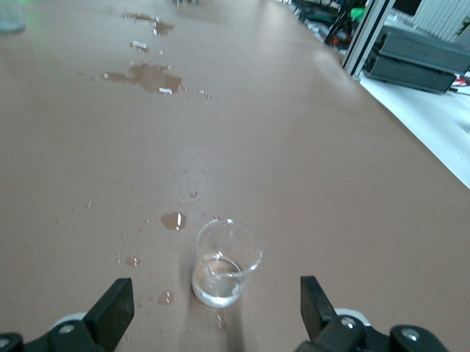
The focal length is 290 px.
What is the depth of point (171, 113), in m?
0.437
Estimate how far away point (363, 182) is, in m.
0.404
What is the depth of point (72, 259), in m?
0.239
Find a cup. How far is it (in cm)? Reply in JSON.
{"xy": [229, 252], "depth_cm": 27.6}
